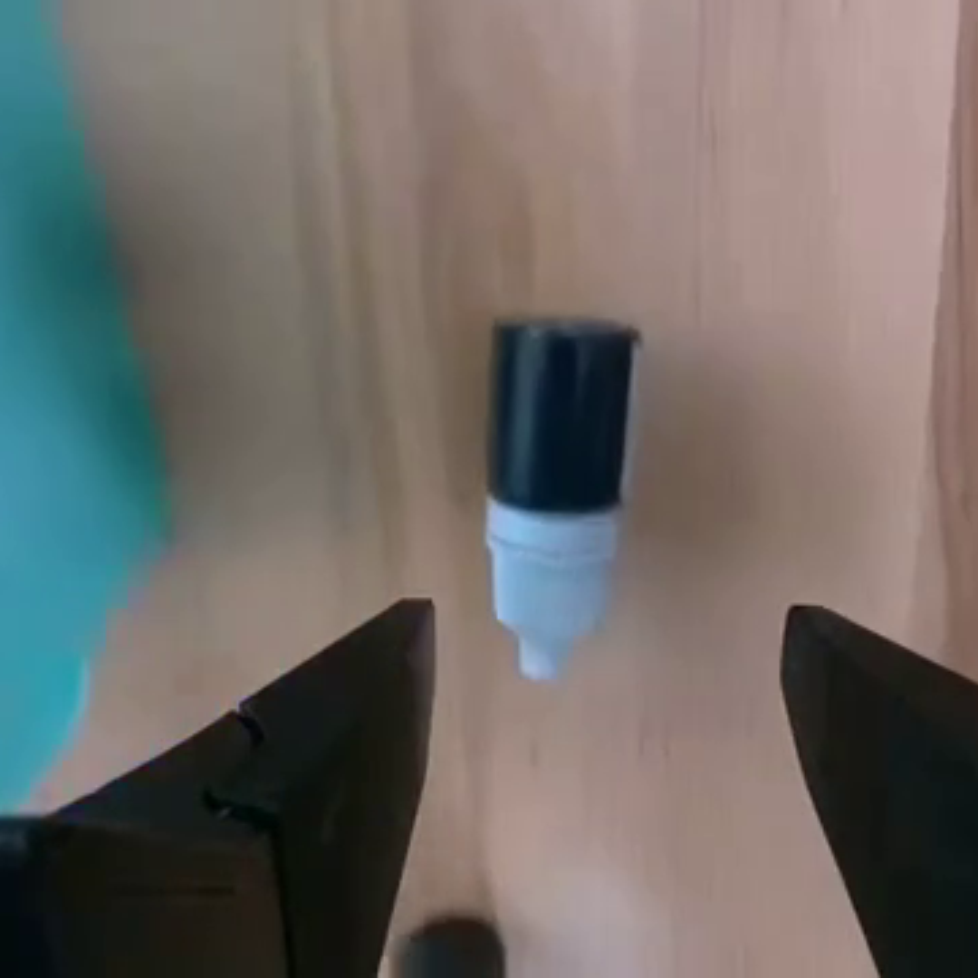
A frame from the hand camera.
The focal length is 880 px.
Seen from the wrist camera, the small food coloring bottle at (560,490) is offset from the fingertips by 0.8 cm left.
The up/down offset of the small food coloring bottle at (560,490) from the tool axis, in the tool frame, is 1.8 cm up.
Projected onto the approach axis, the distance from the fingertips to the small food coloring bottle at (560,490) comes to 1.0 cm.
